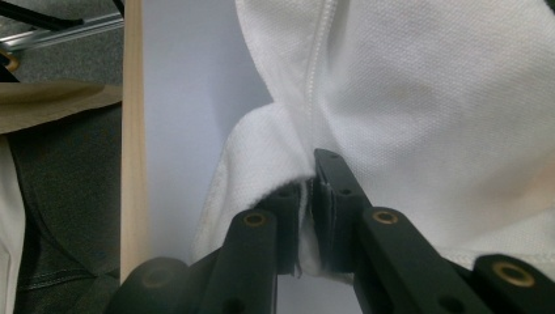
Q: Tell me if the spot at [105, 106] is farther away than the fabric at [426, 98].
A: Yes.
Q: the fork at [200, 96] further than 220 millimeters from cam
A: No fork in view.
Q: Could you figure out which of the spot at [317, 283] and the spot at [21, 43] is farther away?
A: The spot at [21, 43].
